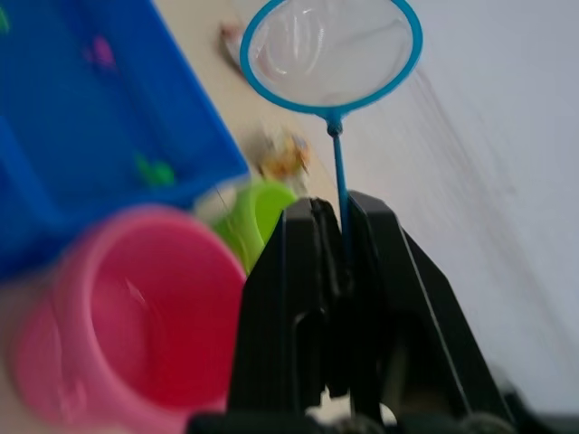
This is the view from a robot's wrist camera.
Question: what depth is the point at x=76, y=40 at
Give it in inches.
Answer: 13.7 inches

Question: distance from camera to the point at x=165, y=135 (inches)?
Answer: 13.9 inches

Question: what depth is the point at x=388, y=25 at
Give it in inches.
Answer: 6.1 inches

Question: How far apart are the point at x=370, y=50 and the point at x=388, y=25 in real space, point to point (inches)?
Answer: 0.5 inches

Question: Work out whether the point at x=500, y=293 or the point at x=370, y=50 is the more distant one.
Answer: the point at x=500, y=293

Question: what is distance between the point at x=76, y=40 and the point at x=165, y=135
Give it in inches.
Answer: 5.1 inches

Question: Using depth, how far is the point at x=500, y=293 from the point at x=439, y=121 (inches)?
Answer: 14.8 inches

